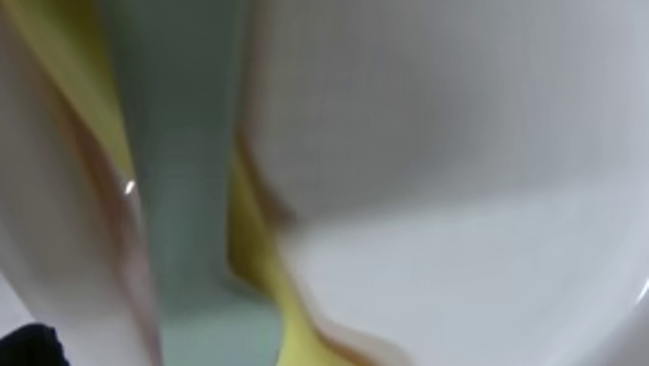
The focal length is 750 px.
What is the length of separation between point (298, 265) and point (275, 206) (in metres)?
0.015

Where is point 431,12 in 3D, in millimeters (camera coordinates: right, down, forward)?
(18, -29, 122)

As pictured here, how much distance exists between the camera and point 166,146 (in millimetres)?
110

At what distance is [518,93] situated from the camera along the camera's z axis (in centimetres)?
13.3

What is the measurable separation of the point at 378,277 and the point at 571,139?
1.88 inches

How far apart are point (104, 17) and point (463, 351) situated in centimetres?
11.5

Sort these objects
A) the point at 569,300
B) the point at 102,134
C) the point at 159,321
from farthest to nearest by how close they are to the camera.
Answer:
the point at 569,300 → the point at 159,321 → the point at 102,134

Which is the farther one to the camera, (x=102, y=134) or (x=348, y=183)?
(x=348, y=183)

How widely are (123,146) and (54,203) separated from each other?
0.058 ft

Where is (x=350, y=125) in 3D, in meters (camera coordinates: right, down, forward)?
(0.005, -0.011, 0.134)

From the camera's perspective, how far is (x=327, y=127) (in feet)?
0.439

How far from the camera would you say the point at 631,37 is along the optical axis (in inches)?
5.05

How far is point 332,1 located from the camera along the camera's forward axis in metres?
0.119

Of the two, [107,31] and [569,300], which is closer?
[107,31]

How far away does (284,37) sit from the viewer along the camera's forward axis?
4.83 inches

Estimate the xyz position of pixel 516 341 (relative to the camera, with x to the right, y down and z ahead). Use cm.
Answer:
(4.4, 3.6, 17.4)

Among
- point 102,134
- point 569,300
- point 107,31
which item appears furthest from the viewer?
point 569,300

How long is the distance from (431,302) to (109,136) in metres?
0.079

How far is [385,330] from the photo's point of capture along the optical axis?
0.542ft

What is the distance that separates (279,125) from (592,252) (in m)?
0.075

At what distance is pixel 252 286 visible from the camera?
0.140 metres

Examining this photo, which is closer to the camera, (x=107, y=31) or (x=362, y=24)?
(x=107, y=31)

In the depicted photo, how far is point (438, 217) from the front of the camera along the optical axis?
0.149 m
